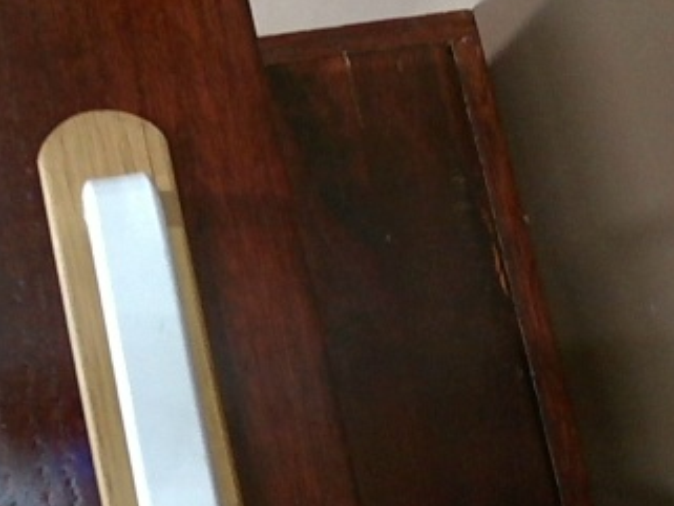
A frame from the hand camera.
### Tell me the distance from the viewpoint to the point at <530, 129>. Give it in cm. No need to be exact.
Around 29 centimeters.

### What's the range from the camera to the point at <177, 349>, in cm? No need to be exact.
15 centimeters from the camera.

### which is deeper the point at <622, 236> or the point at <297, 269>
The point at <622, 236>, by depth.

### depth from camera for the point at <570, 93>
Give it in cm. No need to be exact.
About 26 centimeters from the camera.

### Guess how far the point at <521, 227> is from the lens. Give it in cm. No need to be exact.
Close to 30 centimeters.

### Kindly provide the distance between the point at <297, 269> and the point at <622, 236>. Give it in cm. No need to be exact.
About 12 centimeters.

